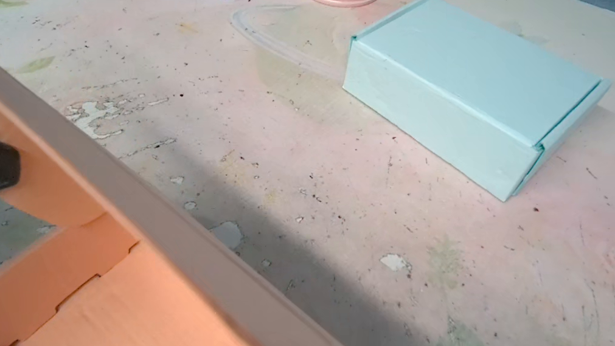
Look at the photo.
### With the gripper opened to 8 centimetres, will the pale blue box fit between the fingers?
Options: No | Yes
No

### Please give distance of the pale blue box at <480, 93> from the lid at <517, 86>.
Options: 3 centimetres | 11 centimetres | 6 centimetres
3 centimetres

